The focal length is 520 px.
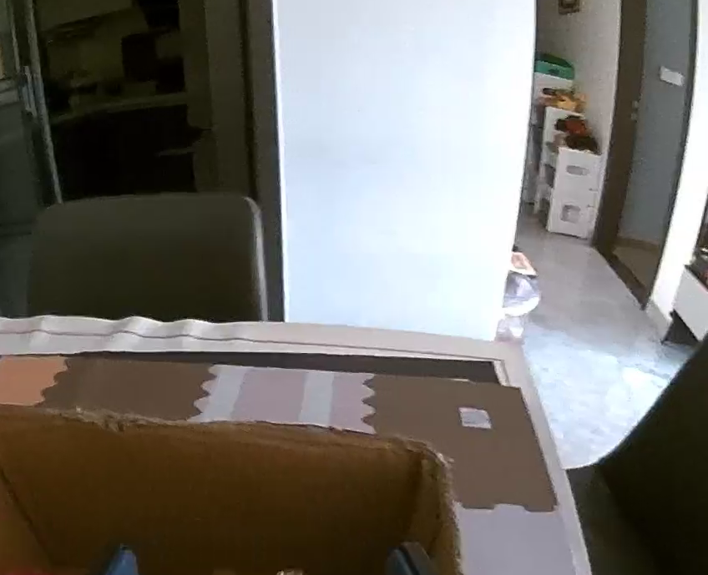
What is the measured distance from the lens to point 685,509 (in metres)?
0.503

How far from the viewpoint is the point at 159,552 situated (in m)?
0.243

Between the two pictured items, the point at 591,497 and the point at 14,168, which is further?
the point at 14,168

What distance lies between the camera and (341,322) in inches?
56.46

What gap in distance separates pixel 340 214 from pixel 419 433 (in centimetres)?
93.1

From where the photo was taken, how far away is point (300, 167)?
1.251 m

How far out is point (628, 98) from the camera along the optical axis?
280.1cm

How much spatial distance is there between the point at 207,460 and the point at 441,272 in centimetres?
119.8

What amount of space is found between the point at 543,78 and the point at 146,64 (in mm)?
2700

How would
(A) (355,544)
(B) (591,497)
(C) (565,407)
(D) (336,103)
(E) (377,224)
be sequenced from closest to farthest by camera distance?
(A) (355,544), (B) (591,497), (D) (336,103), (E) (377,224), (C) (565,407)

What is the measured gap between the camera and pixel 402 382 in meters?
0.494

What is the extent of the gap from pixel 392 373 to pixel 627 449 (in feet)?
1.320

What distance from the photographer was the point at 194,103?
145.1 cm

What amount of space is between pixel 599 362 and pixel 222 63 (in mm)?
1734

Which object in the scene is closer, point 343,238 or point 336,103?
point 336,103

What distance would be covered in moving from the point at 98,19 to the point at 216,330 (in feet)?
10.514

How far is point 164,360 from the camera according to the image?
505mm

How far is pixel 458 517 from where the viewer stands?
34.7 cm

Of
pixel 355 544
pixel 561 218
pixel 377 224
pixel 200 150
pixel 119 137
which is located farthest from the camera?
pixel 561 218

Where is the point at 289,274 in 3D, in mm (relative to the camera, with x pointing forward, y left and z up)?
(1379, 172, 34)

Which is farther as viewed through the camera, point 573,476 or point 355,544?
point 573,476

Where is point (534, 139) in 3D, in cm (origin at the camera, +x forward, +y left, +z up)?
(358.0, -135.3, 114.5)

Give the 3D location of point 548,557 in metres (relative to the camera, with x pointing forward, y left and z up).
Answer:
(0.316, -0.148, -0.181)
